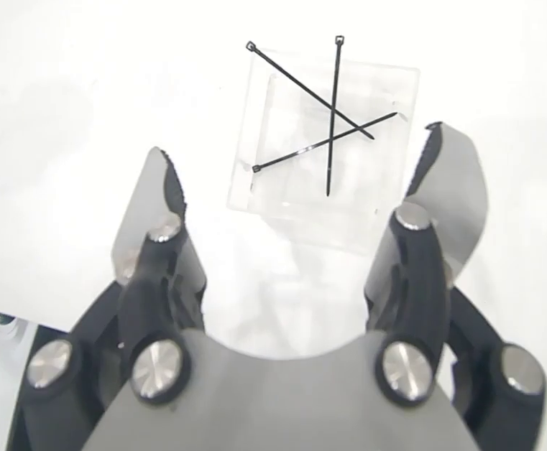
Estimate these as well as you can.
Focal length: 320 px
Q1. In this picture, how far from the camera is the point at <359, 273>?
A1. 21.9 centimeters

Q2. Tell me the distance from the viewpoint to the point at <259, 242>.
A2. 22.9 centimeters

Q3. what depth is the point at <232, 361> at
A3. 7.1 centimeters

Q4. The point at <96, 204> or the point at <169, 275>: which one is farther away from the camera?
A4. the point at <96, 204>

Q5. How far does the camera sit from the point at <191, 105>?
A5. 22.2 centimeters

